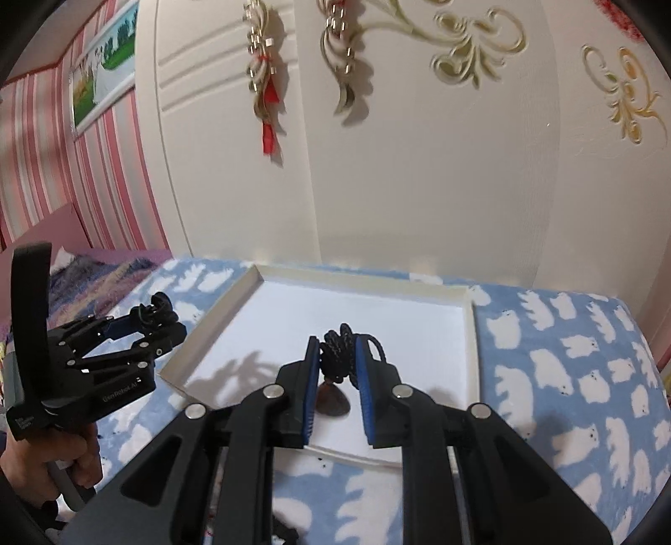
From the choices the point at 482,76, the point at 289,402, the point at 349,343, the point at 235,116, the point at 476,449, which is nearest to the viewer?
the point at 476,449

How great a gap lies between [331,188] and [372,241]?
105 millimetres

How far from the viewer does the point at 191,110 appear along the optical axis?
340mm

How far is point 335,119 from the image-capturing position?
31.1cm

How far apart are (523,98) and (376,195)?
280 mm

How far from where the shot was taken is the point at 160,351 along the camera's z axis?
0.153 m

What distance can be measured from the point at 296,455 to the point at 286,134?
40.8 centimetres

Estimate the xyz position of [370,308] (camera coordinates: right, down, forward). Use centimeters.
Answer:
(4.6, 4.5, 34.3)

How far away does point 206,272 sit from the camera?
45.1 centimetres

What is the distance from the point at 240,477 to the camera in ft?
0.137

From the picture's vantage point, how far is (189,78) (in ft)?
0.990

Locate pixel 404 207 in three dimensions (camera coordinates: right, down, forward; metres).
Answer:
(0.101, -0.099, 0.361)

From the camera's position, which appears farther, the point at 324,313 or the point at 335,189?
the point at 335,189

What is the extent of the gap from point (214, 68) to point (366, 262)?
0.432m

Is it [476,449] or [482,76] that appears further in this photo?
[482,76]

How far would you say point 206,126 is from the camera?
354 millimetres

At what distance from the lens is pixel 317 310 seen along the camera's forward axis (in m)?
0.347
